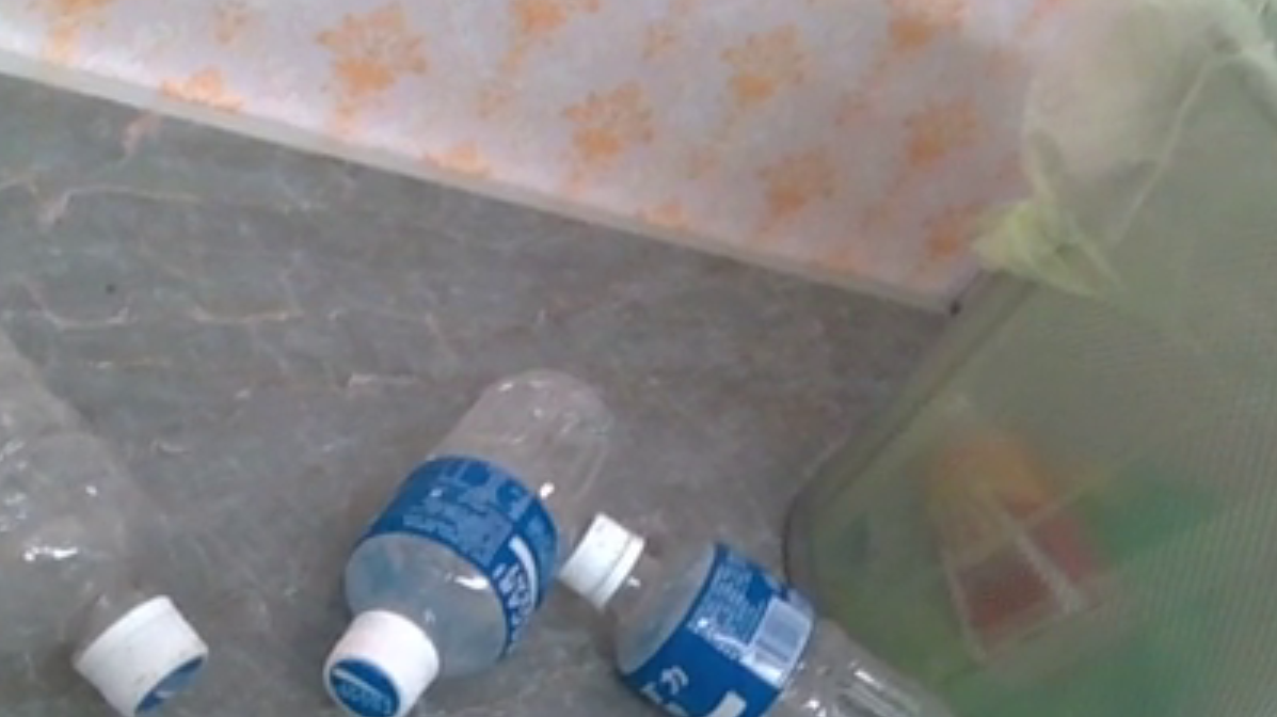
Looking at this photo, which side of the blue-capped bottle at [449, 571] holds the white-capped bottle at [14, 513], left or right?

left

As a shutter curtain closes across the frame starting from the left, which is hidden last, the blue-capped bottle at [449, 571] or the white-capped bottle at [14, 513]?

the blue-capped bottle

